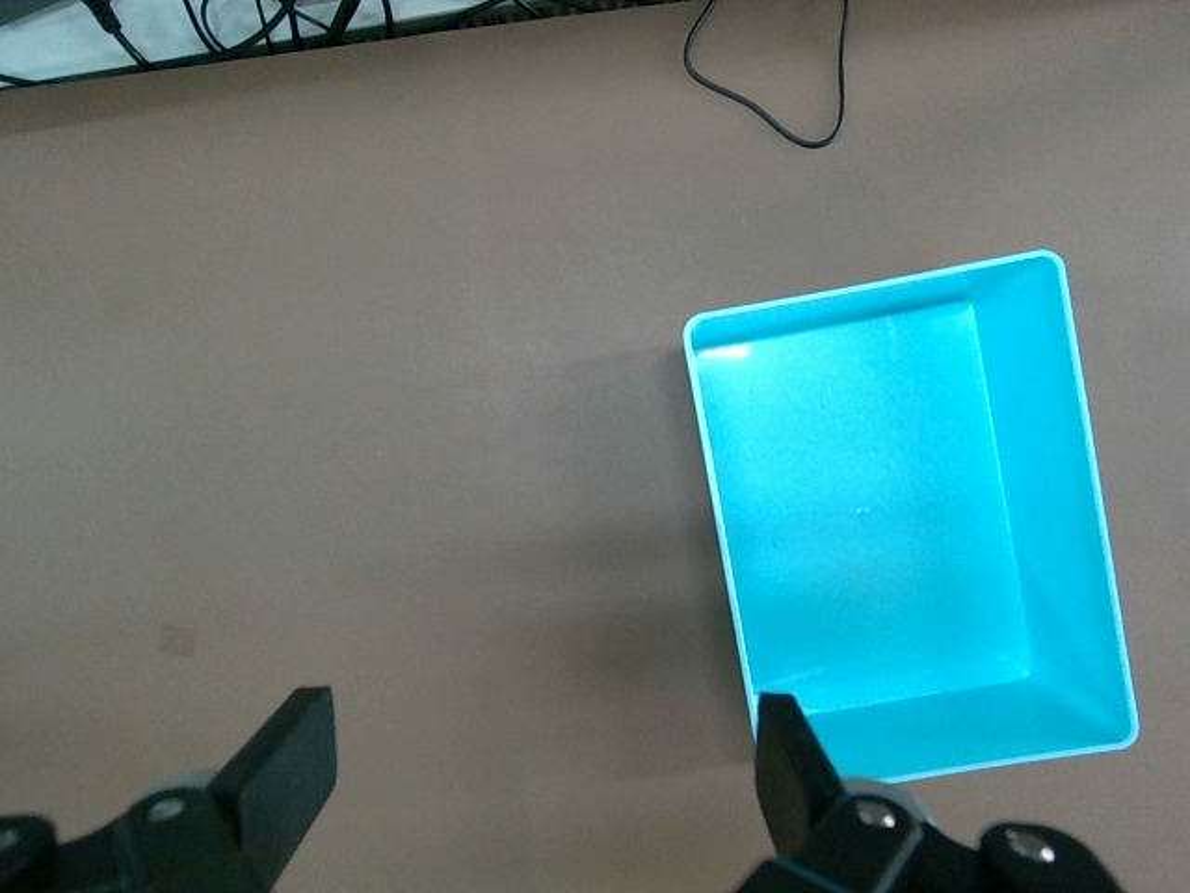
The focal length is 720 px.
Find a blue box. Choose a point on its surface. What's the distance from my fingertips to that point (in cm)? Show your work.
Where the fingertips would meet: at (552, 711), depth ~ 16.4 cm
Blue box: at (899, 447), depth ~ 54.9 cm
Forward = object depth - fingertip depth = 54.9 - 16.4 = 38.5 cm
Right of the fingertips ~ 24.0 cm
Down from the fingertips ~ -6.1 cm
Straight-line distance = sqrt(forward**2 + right**2 + down**2) = sqrt(38.5**2 + 24.0**2 + (-6.1)**2) = 45.8 cm
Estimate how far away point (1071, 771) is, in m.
0.55
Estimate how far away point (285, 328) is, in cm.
57.4
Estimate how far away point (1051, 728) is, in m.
0.47
